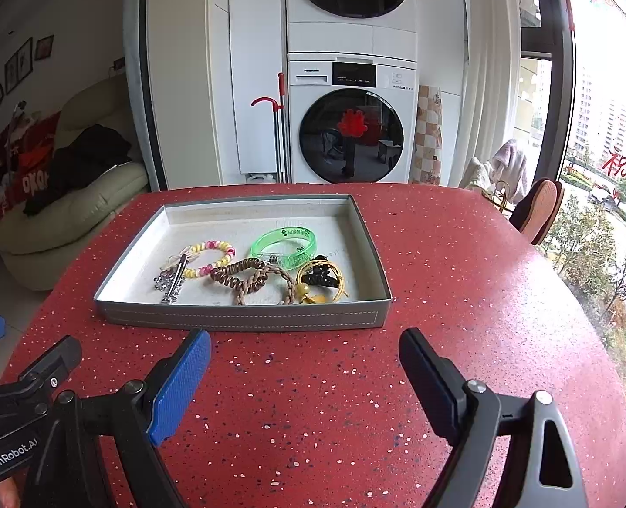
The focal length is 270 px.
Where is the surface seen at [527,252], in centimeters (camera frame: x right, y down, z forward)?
(34.1, -0.4, 32.5)

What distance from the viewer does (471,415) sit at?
0.056m

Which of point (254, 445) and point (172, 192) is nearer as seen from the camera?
point (254, 445)

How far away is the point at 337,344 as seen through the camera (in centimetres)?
22.0

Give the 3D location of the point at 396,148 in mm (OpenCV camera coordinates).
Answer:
(406, -510, 1189)

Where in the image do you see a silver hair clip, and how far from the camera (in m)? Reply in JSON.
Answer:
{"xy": [171, 281], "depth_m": 0.270}

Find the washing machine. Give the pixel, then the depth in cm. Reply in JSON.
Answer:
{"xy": [350, 137], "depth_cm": 116.5}

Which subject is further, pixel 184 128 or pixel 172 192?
pixel 184 128

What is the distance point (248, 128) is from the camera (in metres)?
1.171

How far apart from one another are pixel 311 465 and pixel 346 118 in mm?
1242

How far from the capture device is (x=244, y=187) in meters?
0.499

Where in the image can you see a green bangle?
(287, 246)

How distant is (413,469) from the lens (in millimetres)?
129

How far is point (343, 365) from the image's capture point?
0.203 meters

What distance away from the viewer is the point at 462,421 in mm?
57

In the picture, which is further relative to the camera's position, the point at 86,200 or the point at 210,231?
the point at 86,200

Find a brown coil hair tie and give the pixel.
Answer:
(241, 276)

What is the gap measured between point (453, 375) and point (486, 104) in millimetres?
1221

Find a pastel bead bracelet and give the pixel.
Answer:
(213, 259)

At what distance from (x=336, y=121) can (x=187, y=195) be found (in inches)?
34.68

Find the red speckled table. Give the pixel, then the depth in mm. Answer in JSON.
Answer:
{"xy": [463, 311], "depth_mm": 244}

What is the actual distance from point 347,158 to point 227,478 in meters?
1.278

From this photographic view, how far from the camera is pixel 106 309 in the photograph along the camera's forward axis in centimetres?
20.7
